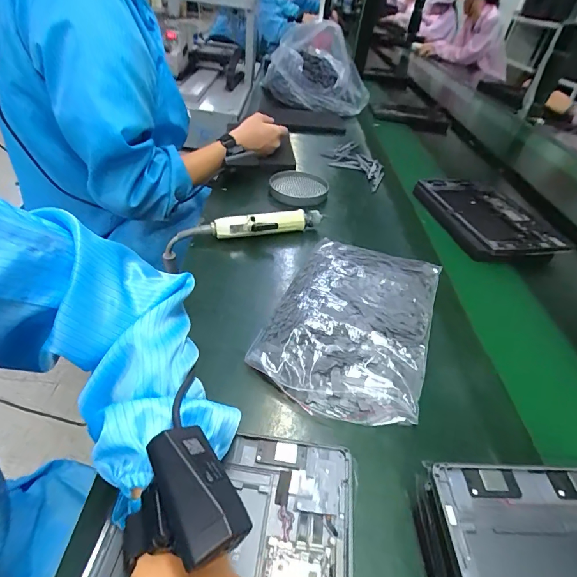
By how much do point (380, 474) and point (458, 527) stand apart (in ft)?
0.284

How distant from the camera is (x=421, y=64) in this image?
6.994 feet

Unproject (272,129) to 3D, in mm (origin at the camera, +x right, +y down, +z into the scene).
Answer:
(-34, -330, 746)

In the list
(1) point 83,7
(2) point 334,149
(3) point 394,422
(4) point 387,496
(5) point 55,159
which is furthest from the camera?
(2) point 334,149

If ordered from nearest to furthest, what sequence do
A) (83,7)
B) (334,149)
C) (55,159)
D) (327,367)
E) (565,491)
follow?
(565,491) → (327,367) → (83,7) → (55,159) → (334,149)

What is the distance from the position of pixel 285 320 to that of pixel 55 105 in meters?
0.473

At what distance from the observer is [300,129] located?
1028mm

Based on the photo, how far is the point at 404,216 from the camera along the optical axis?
2.209 ft

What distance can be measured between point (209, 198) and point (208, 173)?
0.062 metres

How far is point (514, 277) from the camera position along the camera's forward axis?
56.7cm

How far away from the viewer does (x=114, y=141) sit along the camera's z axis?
0.535m

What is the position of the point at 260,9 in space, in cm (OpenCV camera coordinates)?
(-14.2, -142.8, 184.7)

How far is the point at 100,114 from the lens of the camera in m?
0.508

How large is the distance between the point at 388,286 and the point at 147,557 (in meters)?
0.376

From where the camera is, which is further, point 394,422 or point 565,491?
point 394,422

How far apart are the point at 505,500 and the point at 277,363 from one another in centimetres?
21.4

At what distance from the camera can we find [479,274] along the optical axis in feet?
1.968

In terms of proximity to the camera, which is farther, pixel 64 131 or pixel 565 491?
pixel 64 131

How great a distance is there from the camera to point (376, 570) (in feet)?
0.882

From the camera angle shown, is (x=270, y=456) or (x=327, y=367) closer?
(x=270, y=456)

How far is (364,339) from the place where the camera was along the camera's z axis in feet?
1.318

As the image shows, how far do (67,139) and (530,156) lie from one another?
1.454 metres

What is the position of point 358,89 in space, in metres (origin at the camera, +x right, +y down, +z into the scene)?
(0.221, -0.630, 1.139)
